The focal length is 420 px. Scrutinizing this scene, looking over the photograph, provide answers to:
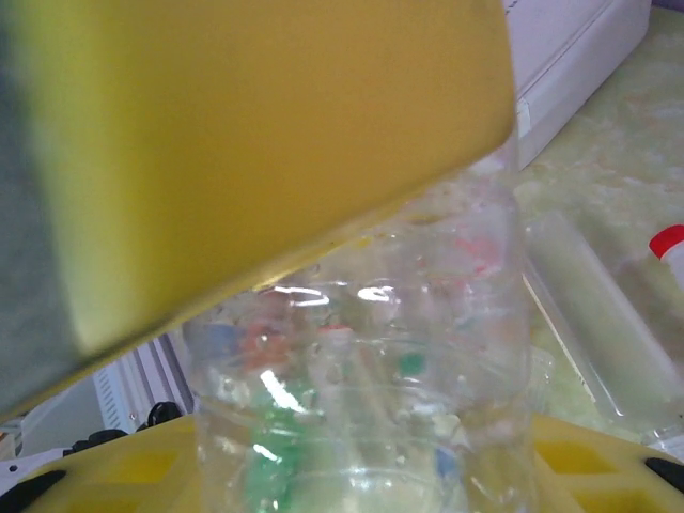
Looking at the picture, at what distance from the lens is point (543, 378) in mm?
349

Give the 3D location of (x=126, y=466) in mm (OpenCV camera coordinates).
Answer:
(-37, 36, 70)

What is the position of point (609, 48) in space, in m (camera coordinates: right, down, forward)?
(0.260, -0.205, 0.404)

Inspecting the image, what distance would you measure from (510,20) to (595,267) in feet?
0.866

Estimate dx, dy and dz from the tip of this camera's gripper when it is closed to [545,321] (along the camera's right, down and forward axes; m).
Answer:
(0.175, 0.020, 0.272)

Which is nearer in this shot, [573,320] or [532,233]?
[573,320]

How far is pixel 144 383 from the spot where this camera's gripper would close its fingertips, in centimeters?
58.0

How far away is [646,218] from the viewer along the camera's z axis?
37.4 centimetres

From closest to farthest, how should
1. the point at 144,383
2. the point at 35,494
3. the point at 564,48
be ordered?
the point at 35,494, the point at 564,48, the point at 144,383

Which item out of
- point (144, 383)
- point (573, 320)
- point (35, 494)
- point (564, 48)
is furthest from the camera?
point (144, 383)

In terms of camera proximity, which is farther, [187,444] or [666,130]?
[666,130]

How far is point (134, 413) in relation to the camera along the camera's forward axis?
0.565 m

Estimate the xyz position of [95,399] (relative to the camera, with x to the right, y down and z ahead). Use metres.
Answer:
(-0.372, 0.212, 0.614)

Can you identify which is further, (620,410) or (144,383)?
(144,383)

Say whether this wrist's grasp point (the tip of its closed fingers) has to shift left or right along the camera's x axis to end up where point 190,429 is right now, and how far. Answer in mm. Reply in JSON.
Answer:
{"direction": "left", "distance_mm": 31}

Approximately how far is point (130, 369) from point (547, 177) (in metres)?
0.605

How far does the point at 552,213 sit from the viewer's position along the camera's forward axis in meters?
0.413

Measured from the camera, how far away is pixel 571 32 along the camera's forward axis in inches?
15.04

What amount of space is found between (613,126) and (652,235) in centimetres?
12.7

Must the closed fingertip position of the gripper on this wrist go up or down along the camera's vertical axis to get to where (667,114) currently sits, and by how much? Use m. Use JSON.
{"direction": "up", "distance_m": 0.175}

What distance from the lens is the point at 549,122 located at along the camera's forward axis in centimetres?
41.6

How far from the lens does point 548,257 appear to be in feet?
1.194

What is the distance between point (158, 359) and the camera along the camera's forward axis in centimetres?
58.6

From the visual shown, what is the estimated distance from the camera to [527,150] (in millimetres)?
426

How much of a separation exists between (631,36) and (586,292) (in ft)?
0.927

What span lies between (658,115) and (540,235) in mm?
174

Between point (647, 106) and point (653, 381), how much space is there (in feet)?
0.926
